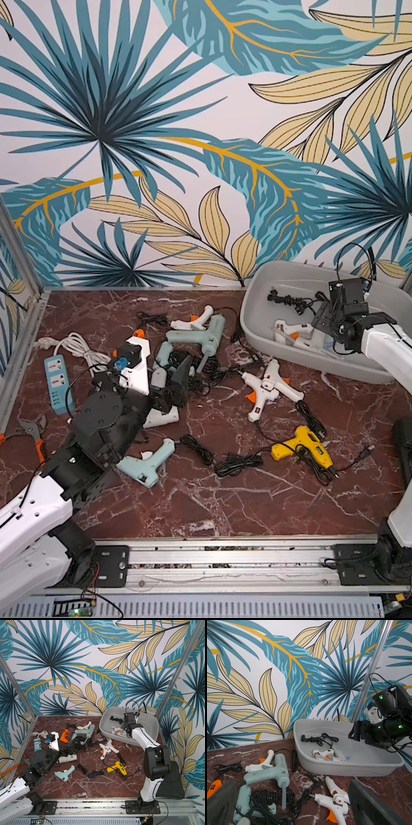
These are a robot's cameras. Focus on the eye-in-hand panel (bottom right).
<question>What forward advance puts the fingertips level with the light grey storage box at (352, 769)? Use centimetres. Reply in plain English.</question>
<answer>About 26.2 cm.</answer>
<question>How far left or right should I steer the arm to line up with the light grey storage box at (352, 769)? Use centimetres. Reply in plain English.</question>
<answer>Just about 23.2 cm right.</answer>
